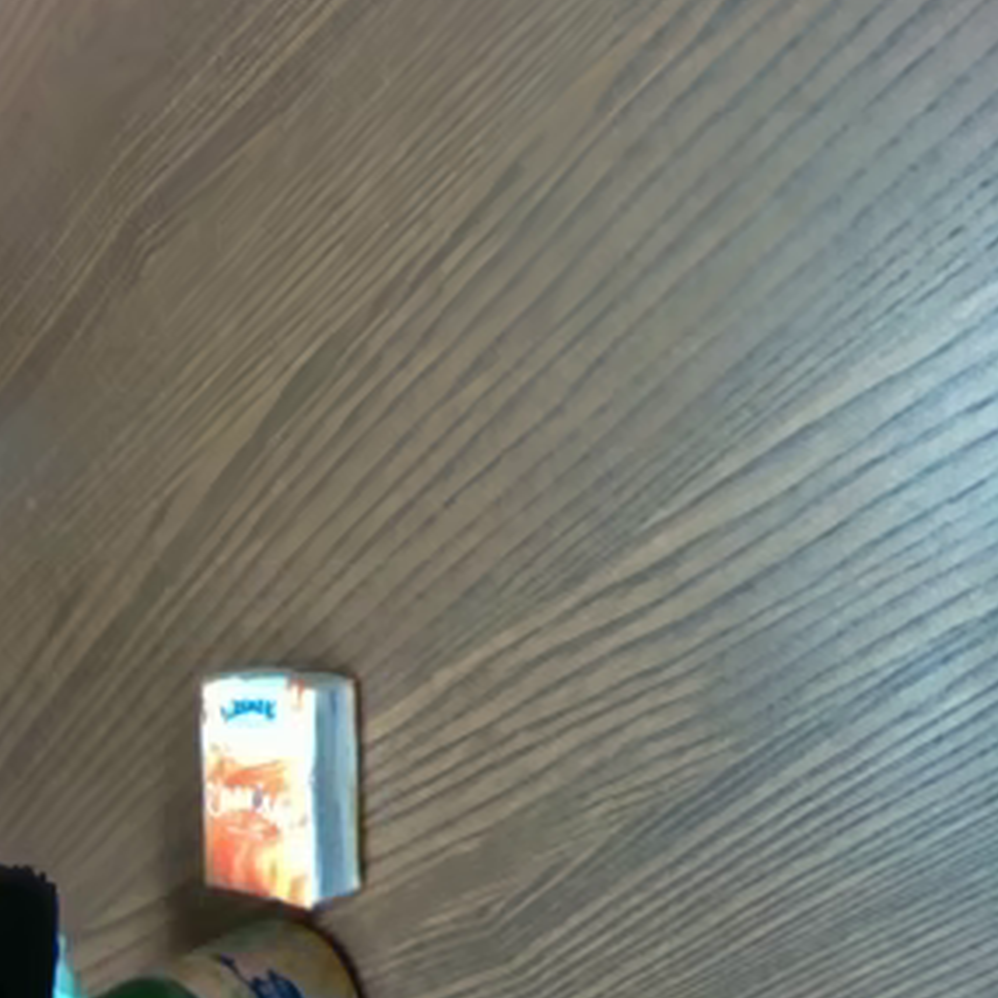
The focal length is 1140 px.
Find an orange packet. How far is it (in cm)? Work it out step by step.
Pixel: (274, 712)
Endpoints: (277, 669), (282, 897)
Apparent size = sqrt((282 - 277)**2 + (897 - 669)**2) = 228 px
Real size ~ 7.7 cm
Depth = focal length * real size / apparent size = 1140 * 7.7 / 228 = 38.5 cm
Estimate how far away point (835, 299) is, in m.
0.311
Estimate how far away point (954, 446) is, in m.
0.297
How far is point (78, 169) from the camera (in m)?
0.461
